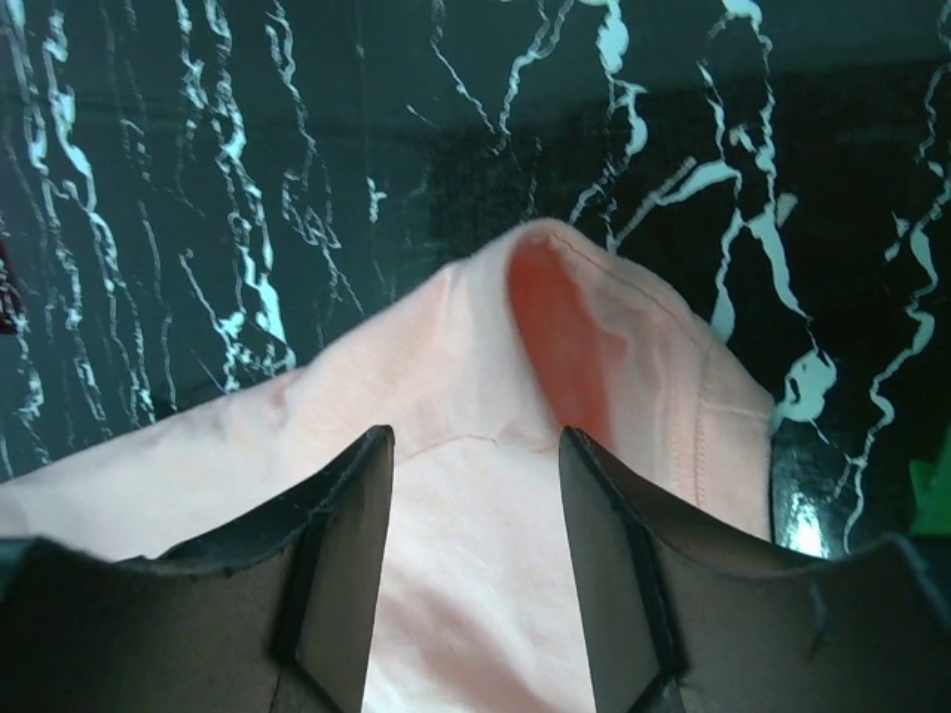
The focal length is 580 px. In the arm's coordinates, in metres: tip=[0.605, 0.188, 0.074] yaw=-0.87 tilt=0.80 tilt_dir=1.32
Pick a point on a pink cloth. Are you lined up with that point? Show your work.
Pink cloth: at (540, 334)
Where the gripper would land, going straight down: (544, 396)
Error right in the image ≈ -0.004 m
Error up in the image ≈ 0.019 m
Image right, in the arm's axes = (cos(yaw), sin(yaw)) = (cos(-0.87), sin(-0.87)) = (0.645, -0.764)
Image up, in the arm's axes = (-sin(yaw), cos(yaw)) = (0.764, 0.645)
Move = error right × image right + error up × image up = -0.004 × (0.645, -0.764) + 0.019 × (0.764, 0.645) = (0.012, 0.015) m
New position = tip + move = (0.605, 0.188) + (0.012, 0.015) = (0.617, 0.203) m
Length of the move = √(0.012² + 0.015²) = 0.019 m
Lined up (within 0.02 m)? 0.019 < 0.02, so yes
